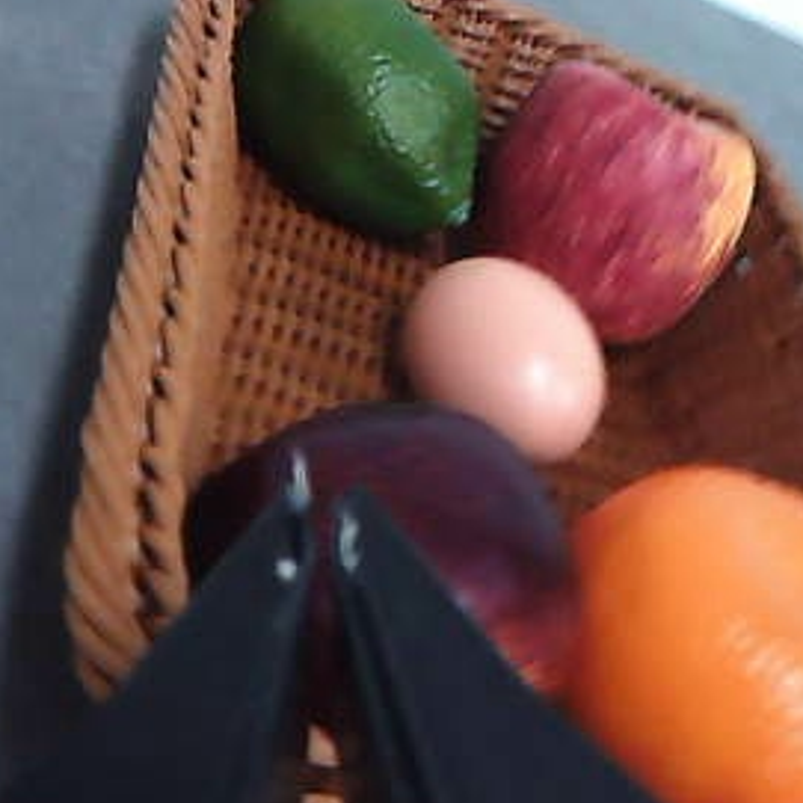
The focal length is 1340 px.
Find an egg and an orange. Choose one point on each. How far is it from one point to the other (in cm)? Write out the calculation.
Egg: at (496, 342), depth ≈ 30.0 cm
Orange: at (765, 671), depth ≈ 22.4 cm
Offset across the image ≈ 5.8 cm
Depth offset = 30.0 − 22.4 = 7.6 cm
Distance = √(offset across the image² + depth offset²) = √(5.8² + 7.6²) = 9.6 cm
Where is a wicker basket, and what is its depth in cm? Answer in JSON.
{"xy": [253, 312], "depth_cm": 32.9}
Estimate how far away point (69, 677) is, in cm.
24.1
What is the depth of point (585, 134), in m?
0.352
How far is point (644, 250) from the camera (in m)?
0.350
